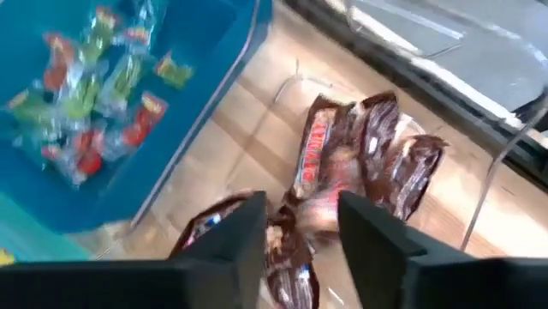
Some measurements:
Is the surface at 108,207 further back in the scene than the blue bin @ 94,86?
No
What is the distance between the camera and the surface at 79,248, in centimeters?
Approximately 23.8 cm
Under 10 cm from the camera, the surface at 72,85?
No
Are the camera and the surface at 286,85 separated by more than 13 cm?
Yes
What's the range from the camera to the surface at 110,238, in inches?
Approximately 9.5 in
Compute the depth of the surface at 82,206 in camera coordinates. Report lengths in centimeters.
Approximately 23.2 cm
